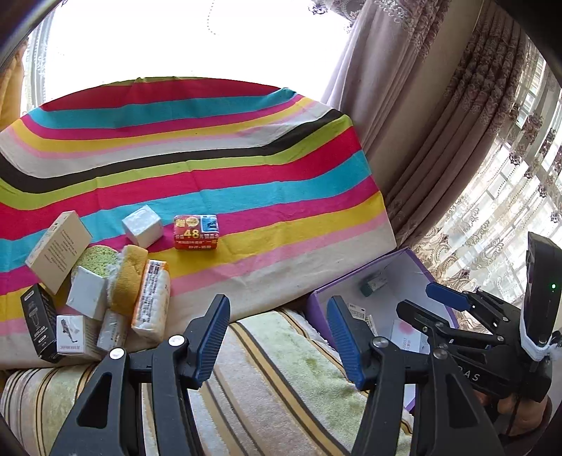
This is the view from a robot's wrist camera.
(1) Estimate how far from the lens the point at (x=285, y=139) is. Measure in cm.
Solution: 51.0
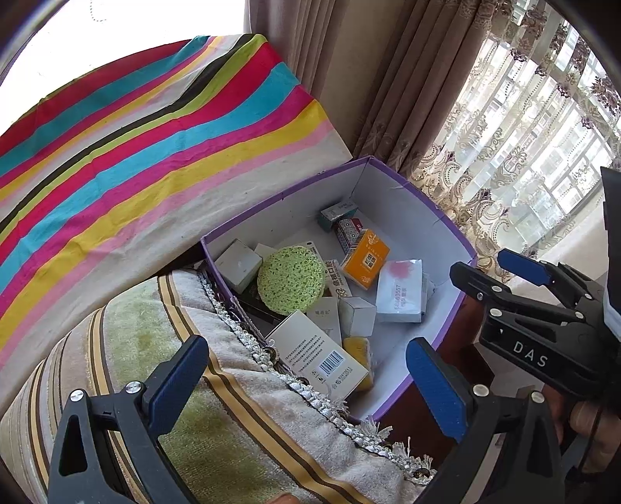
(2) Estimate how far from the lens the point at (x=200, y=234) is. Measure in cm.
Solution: 22.6
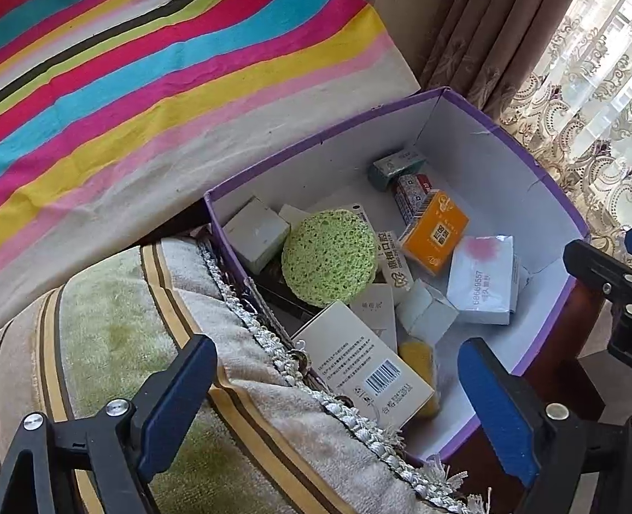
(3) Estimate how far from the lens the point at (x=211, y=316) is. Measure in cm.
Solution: 15.1
